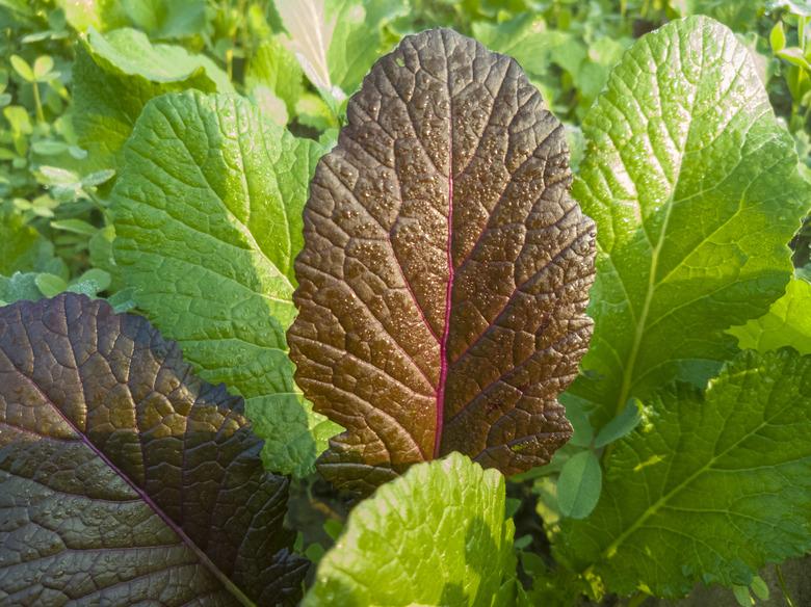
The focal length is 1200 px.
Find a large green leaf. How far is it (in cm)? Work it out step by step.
Location: (221, 251)
Edges: (178, 95), (287, 472)
Size in pixels = sqrt((287 - 178)^2 + (472 - 95)^2) = 392 px
Real size ≈ 20.1 cm
Depth = focal length * real size / size in pixels = 1200 * 20.1 / 392 = 61.5 cm
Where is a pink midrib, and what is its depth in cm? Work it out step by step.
Location: (446, 292)
Edges: (437, 454), (449, 83)
Size in pixels = sqrt((449 - 437)^2 + (454 - 83)^2) = 371 px
Real size ≈ 17.5 cm
Depth = focal length * real size / size in pixels = 1200 * 17.5 / 371 = 56.6 cm
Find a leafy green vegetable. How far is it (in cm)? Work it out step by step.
Location: (441, 269)
Edges: (425, 459), (456, 35)
Size in pixels = sqrt((456 - 425)^2 + (459 - 35)^2) = 425 px
Real size ≈ 18.9 cm
Depth = focal length * real size / size in pixels = 1200 * 18.9 / 425 = 53.4 cm
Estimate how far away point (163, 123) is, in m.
0.607
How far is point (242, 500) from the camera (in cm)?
56.6
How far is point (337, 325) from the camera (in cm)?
53.1
